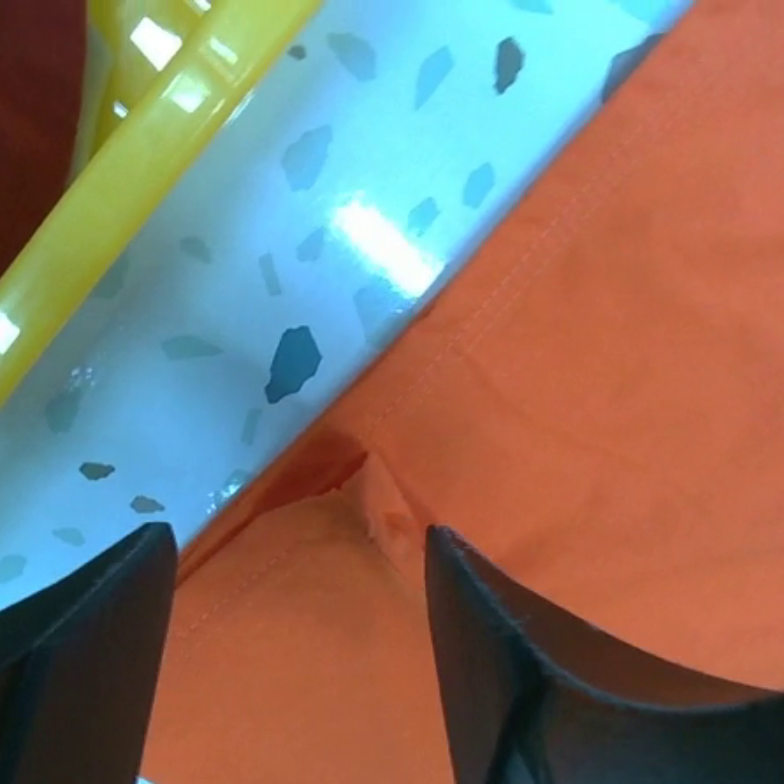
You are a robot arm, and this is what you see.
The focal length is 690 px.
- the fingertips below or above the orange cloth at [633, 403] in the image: below
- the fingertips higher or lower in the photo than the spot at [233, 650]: higher
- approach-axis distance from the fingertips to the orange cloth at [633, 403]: 5.5 centimetres
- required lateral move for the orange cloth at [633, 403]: right
